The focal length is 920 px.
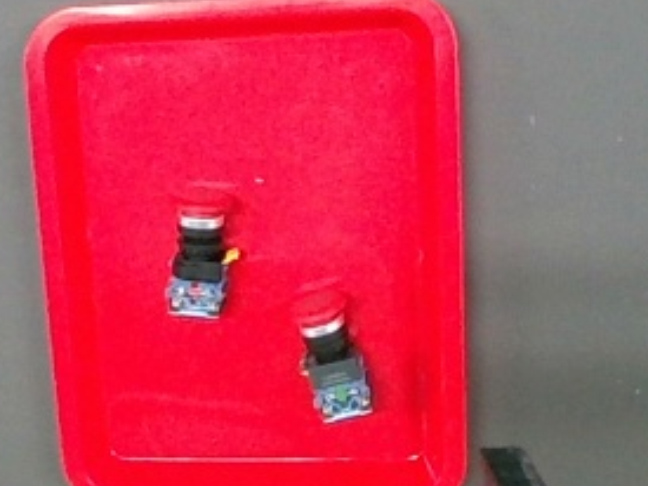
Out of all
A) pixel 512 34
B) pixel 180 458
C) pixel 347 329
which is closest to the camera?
pixel 512 34

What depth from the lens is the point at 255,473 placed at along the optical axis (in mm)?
627

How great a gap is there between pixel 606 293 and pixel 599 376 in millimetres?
55

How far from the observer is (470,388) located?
0.616m

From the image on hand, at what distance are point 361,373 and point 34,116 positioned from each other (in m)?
0.263

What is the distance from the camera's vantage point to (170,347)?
619mm

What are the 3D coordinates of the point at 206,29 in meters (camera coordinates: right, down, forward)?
(-0.074, -0.134, 0.560)

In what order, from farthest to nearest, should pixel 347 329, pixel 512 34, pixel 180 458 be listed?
pixel 180 458, pixel 347 329, pixel 512 34

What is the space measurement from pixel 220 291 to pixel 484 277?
0.555ft

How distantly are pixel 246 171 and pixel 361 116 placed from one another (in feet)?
0.269

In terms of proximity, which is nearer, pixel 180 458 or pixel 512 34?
pixel 512 34

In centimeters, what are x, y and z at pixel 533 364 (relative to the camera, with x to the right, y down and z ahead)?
(13.5, 7.8, 60.9)

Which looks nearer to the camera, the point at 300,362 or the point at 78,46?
the point at 78,46

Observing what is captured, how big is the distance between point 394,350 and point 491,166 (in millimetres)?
135

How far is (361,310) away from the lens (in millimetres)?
605

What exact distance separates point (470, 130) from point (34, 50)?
27.7 centimetres

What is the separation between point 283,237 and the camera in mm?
596

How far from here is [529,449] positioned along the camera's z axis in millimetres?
623

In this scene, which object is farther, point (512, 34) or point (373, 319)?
point (373, 319)

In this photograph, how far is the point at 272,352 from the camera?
0.616 metres

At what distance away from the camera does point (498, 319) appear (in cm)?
60.4

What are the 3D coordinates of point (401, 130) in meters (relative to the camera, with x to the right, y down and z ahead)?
(0.048, -0.071, 0.576)

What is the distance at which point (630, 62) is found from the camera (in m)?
0.560
